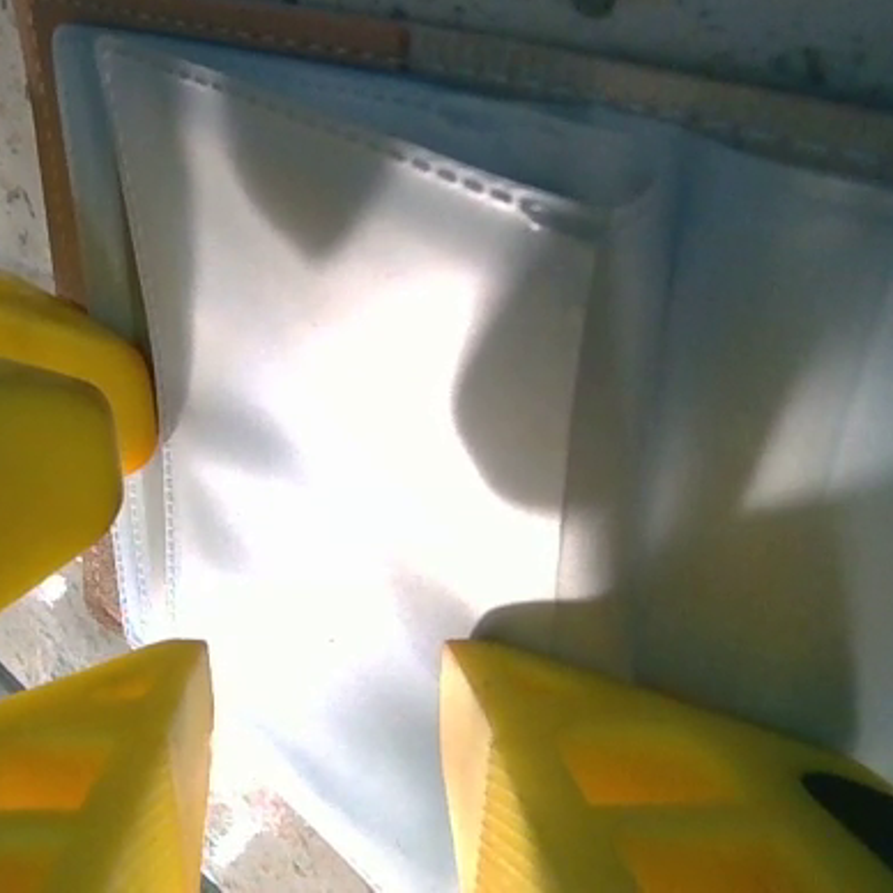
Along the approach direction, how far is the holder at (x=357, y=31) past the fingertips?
roughly 0.6 inches
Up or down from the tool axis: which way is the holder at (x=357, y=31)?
up
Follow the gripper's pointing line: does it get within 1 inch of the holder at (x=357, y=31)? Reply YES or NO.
NO
